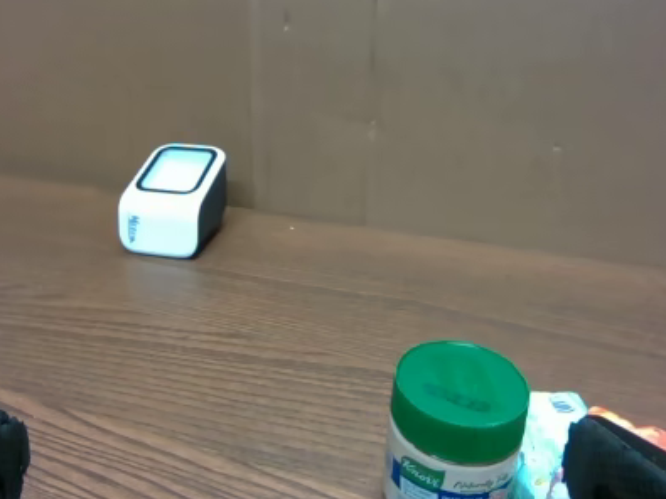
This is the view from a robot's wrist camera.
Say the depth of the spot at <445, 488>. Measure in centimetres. 26.4 cm
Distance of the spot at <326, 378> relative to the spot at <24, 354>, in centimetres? 23.4 cm
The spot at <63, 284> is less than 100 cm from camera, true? yes
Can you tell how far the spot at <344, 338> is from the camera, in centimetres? 44.5 cm
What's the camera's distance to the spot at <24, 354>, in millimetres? 411 mm
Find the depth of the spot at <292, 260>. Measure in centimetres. 56.5 cm
